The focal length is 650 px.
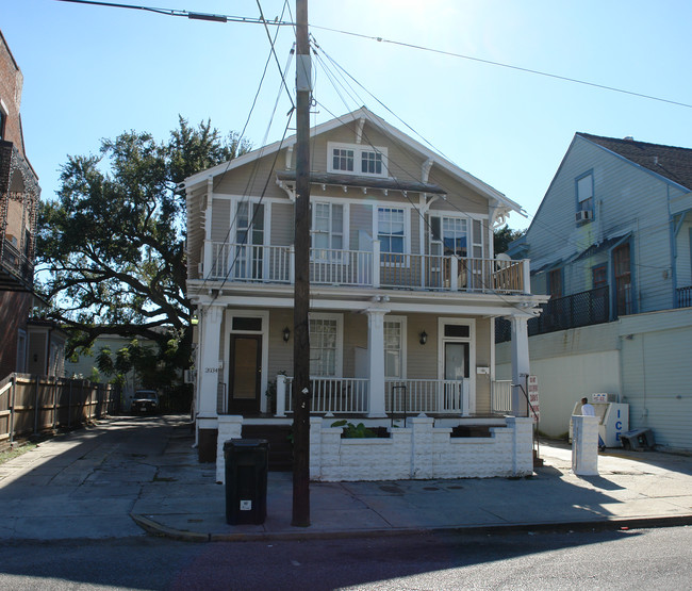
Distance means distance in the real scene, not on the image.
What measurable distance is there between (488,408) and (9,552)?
12.9 meters

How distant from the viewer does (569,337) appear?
2194 cm

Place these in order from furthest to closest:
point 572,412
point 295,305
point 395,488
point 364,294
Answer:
point 572,412 > point 364,294 > point 395,488 > point 295,305

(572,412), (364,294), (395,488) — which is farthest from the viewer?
(572,412)

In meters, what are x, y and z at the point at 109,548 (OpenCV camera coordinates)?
(-2.73, 2.92, 7.45)

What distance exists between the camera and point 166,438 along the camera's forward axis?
1989 cm

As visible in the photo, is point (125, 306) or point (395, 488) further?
point (125, 306)

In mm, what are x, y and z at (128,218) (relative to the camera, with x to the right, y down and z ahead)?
(-10491, -3694, 31188)

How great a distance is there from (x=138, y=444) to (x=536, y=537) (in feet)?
39.5

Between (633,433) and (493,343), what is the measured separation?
4.56 m

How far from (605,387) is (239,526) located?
578 inches

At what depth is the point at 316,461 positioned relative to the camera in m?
12.1

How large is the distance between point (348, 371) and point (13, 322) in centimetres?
1177

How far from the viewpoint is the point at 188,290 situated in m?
14.4

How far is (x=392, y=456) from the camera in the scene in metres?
12.5

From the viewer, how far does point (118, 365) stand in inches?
1662

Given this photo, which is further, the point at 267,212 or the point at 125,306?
the point at 125,306

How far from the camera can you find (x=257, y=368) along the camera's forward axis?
54.1 ft

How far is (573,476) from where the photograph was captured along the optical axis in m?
13.3

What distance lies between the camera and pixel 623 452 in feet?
57.5

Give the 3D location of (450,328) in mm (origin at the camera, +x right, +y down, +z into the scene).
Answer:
(2881, 907, 17781)

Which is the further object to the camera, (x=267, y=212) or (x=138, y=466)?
(x=267, y=212)

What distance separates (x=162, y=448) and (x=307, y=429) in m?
9.21
